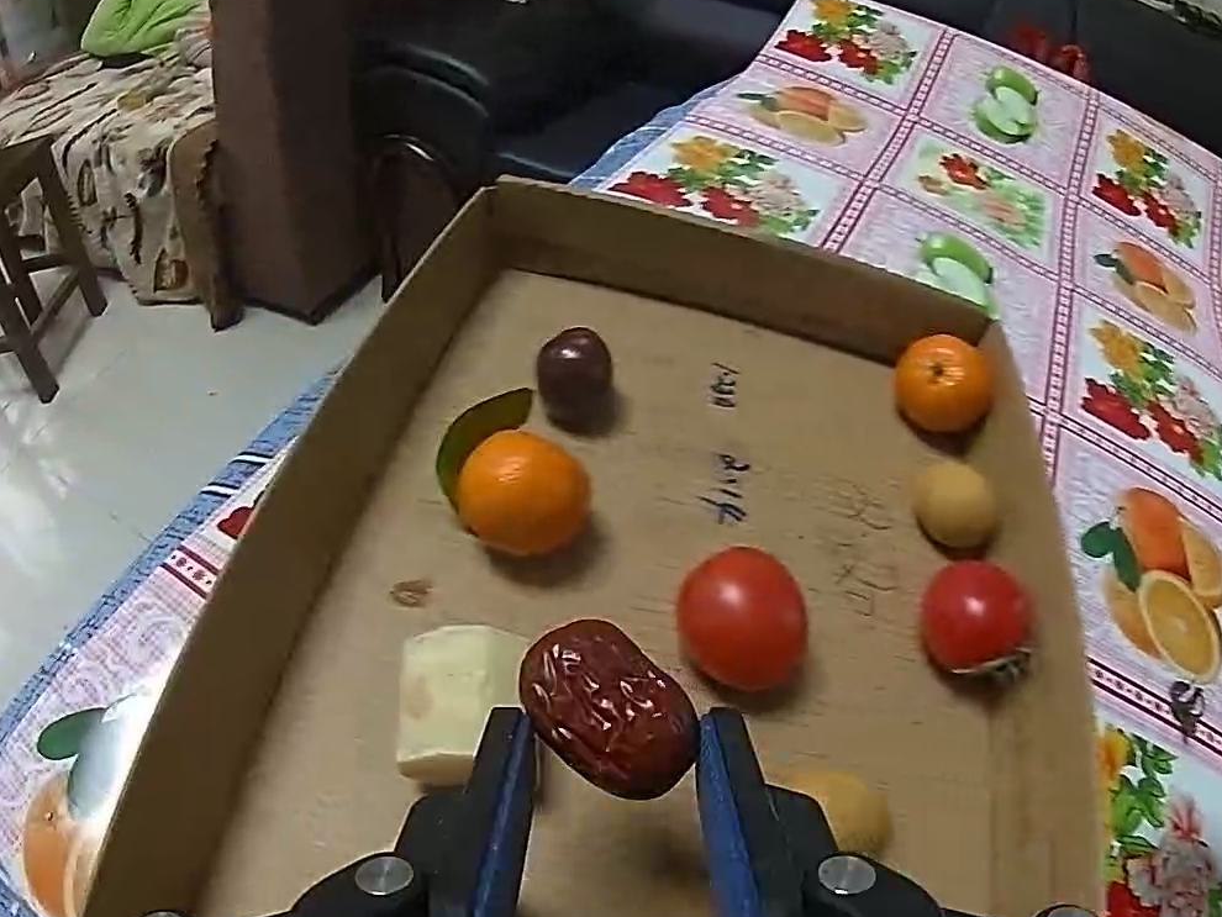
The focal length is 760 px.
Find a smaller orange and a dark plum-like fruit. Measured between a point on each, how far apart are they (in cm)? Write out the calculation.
Smaller orange: pixel (944, 383), depth ≈ 24.4 cm
Dark plum-like fruit: pixel (574, 370), depth ≈ 22.5 cm
Offset across the image ≈ 12.7 cm
Depth offset = 24.4 - 22.5 = 1.9 cm
Total distance = √(offset across the image² + depth offset²) = √(12.7² + 1.9²) = 12.8 cm
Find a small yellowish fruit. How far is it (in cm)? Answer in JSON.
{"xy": [954, 504], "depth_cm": 21.9}
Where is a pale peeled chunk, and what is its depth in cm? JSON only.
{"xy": [448, 701], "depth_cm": 15.3}
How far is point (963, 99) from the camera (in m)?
0.432
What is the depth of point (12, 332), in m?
1.143
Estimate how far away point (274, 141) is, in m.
1.073
